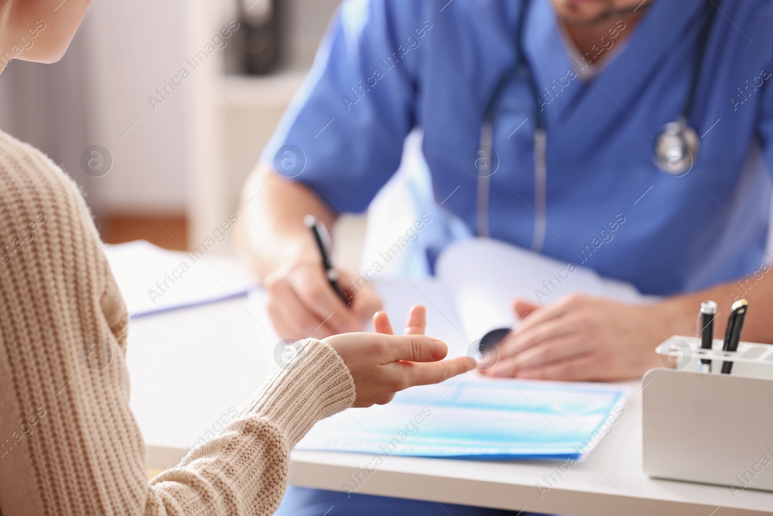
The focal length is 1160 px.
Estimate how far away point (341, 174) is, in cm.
147.7
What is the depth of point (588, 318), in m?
1.125
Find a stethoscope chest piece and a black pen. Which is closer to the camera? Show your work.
Stethoscope chest piece: at (676, 148), depth ≈ 135.4 cm
Black pen: at (324, 255), depth ≈ 122.1 cm
Compare the depths: 122.1 < 135.4
Closer to the camera: black pen
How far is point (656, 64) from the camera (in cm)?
136.4
